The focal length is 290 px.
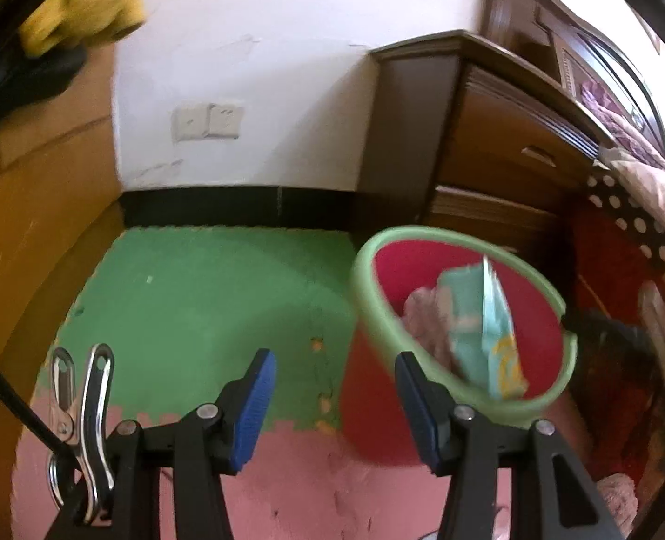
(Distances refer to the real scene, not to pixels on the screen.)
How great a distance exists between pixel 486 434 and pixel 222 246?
0.71 meters

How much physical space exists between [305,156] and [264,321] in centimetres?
42.6

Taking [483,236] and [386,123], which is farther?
[386,123]

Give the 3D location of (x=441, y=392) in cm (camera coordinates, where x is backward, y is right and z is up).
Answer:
(-8.4, 3.7, -4.1)

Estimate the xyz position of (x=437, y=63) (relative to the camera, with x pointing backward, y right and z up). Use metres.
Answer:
(-0.320, 0.154, 0.308)

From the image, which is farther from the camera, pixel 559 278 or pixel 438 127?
pixel 559 278

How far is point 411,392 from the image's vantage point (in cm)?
9.0

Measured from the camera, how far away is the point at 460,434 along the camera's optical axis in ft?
0.21

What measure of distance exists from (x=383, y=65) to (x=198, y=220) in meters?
0.63

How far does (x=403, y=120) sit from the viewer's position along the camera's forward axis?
451mm

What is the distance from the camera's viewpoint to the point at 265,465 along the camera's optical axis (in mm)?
304

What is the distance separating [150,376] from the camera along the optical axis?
37.0 centimetres

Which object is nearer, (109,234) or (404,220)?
(404,220)

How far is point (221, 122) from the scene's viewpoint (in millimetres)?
591

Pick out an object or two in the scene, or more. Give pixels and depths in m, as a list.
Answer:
- floor mat (197, 300): 0.523 m

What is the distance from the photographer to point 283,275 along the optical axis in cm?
63.0

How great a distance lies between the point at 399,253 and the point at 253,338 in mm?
298

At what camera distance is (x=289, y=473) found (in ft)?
0.99
